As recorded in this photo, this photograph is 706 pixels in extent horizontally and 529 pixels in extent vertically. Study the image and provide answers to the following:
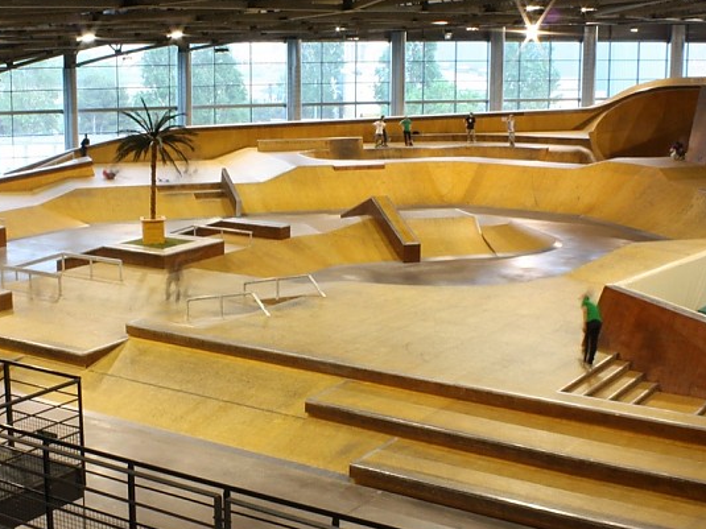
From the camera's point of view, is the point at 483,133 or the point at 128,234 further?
the point at 483,133

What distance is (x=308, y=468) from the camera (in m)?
9.57

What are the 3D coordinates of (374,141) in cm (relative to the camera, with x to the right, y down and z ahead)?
(66, -386, 3046)

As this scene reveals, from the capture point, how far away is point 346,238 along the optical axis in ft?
66.7

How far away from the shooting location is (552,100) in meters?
48.2

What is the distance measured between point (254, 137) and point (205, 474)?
22216mm

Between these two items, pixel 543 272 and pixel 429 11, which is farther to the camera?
pixel 429 11

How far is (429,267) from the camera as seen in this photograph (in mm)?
18797

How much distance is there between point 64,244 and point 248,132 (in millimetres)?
11030

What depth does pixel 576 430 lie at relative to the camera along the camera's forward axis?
1002 cm

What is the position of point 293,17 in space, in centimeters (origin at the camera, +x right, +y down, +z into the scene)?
(-176, -732, 2863)

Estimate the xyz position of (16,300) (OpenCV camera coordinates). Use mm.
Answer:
(-5222, 548, 15125)

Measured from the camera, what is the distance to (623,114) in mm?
29007

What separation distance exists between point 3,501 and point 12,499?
0.11 metres

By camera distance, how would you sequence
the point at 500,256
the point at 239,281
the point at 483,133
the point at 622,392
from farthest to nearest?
the point at 483,133 > the point at 500,256 > the point at 239,281 > the point at 622,392

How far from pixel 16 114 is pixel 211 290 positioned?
29.3m

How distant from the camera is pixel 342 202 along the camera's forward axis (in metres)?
25.3

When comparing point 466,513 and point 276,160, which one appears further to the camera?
point 276,160

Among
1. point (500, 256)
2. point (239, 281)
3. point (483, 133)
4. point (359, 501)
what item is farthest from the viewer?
point (483, 133)

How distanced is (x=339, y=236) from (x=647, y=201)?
26.1 feet

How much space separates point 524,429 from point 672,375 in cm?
303

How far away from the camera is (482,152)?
93.9 feet

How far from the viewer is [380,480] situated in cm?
910
